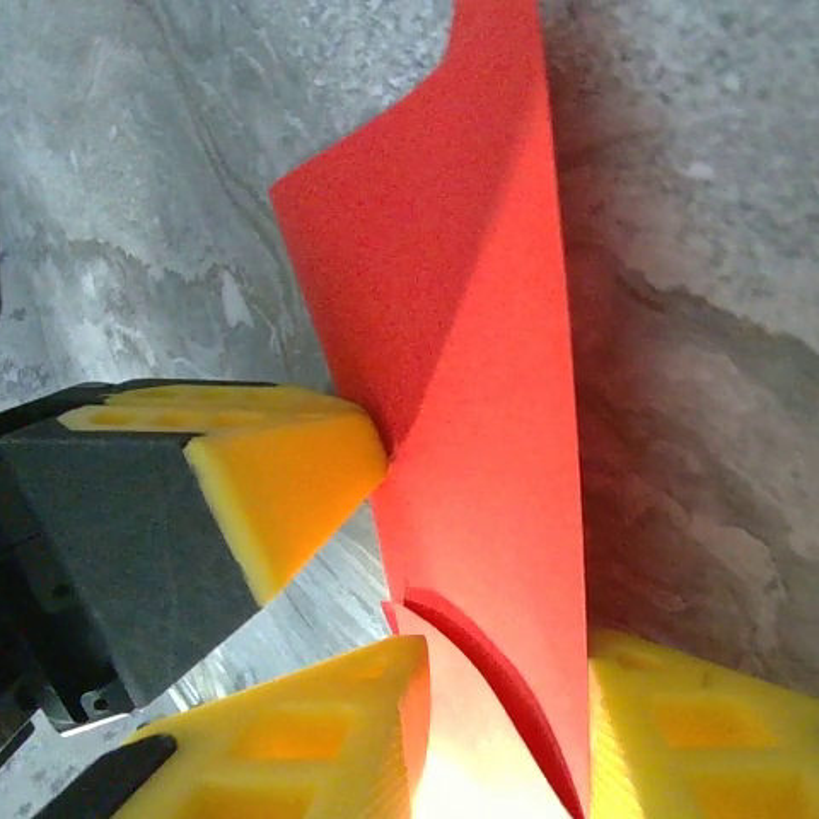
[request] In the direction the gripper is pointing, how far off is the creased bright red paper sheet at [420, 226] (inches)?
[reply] 1.8in
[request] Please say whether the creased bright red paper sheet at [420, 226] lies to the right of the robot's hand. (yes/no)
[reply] no
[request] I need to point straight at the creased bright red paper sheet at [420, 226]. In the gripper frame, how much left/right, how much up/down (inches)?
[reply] left by 0.5in, up by 2.0in
